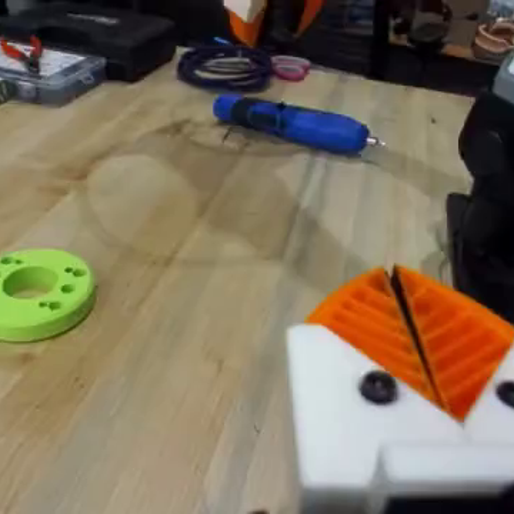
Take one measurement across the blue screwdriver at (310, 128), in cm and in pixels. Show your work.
Actual size ≈ 22.8 cm
Edge pixels: (213, 109), (382, 143)
Apparent size = √((382 - 213)² + (143 - 109)²) = 172 px
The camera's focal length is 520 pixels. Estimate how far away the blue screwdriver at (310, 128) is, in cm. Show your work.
Depth = focal length × actual size / apparent size = 520 × 22.8 / 172 = 68.9 cm
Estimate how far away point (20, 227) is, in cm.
46.5
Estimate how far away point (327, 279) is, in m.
0.451
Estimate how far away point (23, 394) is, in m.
0.327
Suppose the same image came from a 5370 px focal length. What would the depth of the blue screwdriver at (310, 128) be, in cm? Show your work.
Depth = focal length × actual size / apparent size = 5370 × 22.8 / 172 = 711.8 cm
